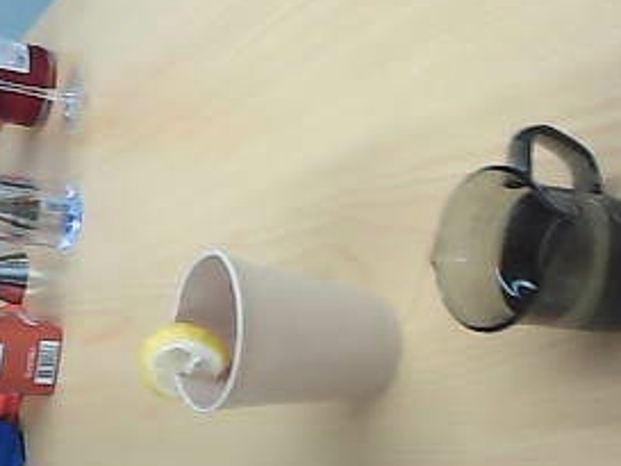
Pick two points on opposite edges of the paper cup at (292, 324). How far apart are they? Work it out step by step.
True size ≈ 9.2 cm
Edge pixels: (211, 330), (397, 318)
Size in the image = √((397 - 211)² + (330 - 318)²) = 186 px
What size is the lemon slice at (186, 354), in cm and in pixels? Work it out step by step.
True size ≈ 4.2 cm
Edge pixels: (144, 370), (224, 342)
Size in the image = √((224 - 144)² + (370 - 342)²) = 85 px
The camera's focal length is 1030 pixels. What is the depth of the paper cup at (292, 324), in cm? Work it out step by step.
Distance = focal length · true size / size in the image = 1030 · 9.2 / 186 = 50.9 cm
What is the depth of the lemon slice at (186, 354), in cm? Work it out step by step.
Distance = focal length · true size / size in the image = 1030 · 4.2 / 85 = 50.9 cm
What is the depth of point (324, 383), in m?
0.49
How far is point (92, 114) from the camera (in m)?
0.98
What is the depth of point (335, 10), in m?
0.60
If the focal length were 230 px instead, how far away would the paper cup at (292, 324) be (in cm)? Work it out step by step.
Distance = focal length · true size / size in the image = 230 · 9.2 / 186 = 11.4 cm
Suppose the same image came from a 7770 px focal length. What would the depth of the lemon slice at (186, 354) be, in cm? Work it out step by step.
Distance = focal length · true size / size in the image = 7770 · 4.2 / 85 = 383.9 cm
